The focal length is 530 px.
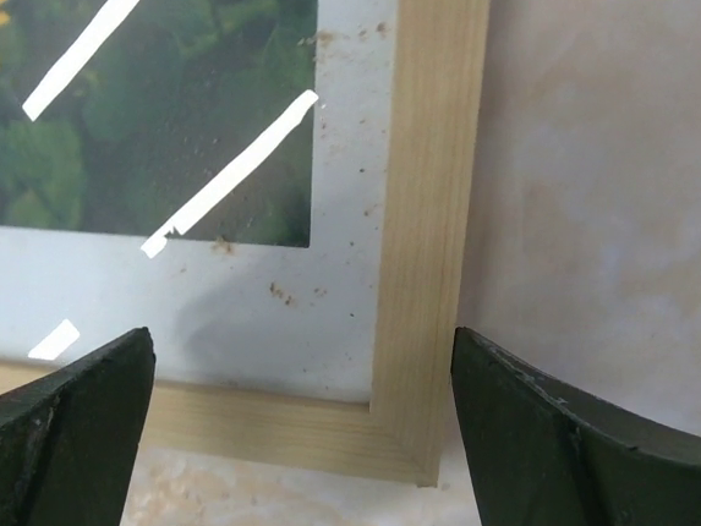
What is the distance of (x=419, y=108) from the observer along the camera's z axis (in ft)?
0.475

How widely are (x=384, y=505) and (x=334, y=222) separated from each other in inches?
3.77

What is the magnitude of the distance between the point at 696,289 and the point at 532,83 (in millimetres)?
71

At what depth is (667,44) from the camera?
5.38 inches

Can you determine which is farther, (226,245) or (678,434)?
(226,245)

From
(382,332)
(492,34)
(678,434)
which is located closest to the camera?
(678,434)

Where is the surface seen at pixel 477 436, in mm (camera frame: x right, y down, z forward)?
(30, 41, 126)

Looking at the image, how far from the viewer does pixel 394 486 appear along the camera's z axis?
17.3 cm

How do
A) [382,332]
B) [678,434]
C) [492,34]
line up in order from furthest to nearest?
1. [382,332]
2. [492,34]
3. [678,434]

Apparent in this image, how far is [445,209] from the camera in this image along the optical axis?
0.489 feet

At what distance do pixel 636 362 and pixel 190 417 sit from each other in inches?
5.49

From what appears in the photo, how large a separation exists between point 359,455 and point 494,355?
0.070 m

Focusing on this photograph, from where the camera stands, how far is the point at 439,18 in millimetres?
139

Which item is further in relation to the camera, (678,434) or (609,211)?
(609,211)

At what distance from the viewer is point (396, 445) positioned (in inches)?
6.58

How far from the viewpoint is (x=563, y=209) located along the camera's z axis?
0.148m

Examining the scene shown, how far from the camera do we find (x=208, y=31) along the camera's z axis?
0.148 m

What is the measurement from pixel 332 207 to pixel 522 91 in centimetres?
6.0

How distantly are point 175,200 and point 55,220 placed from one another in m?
0.044

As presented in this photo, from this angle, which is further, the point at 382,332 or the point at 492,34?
the point at 382,332

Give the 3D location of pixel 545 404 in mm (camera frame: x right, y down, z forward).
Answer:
(34, 25, 95)

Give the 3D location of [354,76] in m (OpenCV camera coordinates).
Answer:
(0.001, -0.051, 0.146)

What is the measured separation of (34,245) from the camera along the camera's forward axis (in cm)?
17.0
